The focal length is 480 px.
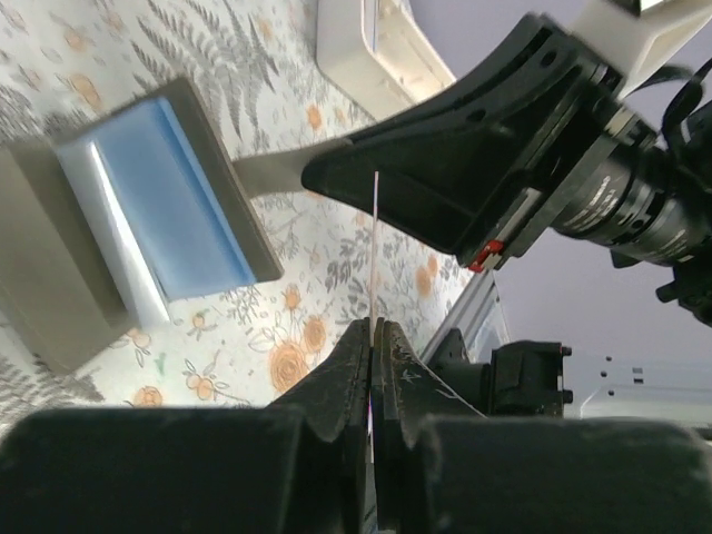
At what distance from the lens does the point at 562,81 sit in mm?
176

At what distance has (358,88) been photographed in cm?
48.1

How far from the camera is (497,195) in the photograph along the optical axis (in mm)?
208

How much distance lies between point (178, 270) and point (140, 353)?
0.06 meters

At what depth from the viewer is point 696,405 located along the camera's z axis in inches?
15.63

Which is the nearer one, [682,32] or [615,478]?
[615,478]

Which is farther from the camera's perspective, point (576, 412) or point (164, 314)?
point (576, 412)

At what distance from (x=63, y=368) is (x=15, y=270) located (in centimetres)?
5.1

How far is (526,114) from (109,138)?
0.18 meters

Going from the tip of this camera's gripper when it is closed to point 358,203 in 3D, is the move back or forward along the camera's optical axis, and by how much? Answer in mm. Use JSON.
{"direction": "forward", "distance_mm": 73}

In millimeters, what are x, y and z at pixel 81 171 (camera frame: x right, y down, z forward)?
(-130, -45, 234)

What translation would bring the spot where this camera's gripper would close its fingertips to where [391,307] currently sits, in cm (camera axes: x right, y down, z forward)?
(3.2, 2.3, 35.8)

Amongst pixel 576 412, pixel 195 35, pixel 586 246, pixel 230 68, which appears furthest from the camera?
pixel 586 246

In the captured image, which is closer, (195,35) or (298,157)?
(298,157)

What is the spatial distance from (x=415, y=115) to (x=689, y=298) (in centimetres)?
18.0

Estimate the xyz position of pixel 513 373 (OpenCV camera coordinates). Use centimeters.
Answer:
(16.0, 10.8, 47.5)

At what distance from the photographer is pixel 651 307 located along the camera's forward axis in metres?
0.70

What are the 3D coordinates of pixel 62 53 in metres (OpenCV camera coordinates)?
(-0.154, -0.112, 0.259)

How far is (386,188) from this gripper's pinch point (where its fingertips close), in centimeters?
8.9

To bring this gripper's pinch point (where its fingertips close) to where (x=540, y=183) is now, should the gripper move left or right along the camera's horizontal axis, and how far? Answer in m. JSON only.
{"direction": "right", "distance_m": 0.073}

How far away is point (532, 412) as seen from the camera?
17.87 inches

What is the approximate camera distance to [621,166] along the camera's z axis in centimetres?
20.4

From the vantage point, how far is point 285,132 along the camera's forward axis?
1.323 ft

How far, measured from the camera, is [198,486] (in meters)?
0.03

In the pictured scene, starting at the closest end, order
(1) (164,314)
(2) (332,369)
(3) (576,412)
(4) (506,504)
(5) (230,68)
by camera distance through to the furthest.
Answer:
(4) (506,504)
(2) (332,369)
(1) (164,314)
(5) (230,68)
(3) (576,412)

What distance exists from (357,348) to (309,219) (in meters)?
0.31

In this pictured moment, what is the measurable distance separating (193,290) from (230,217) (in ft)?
0.16
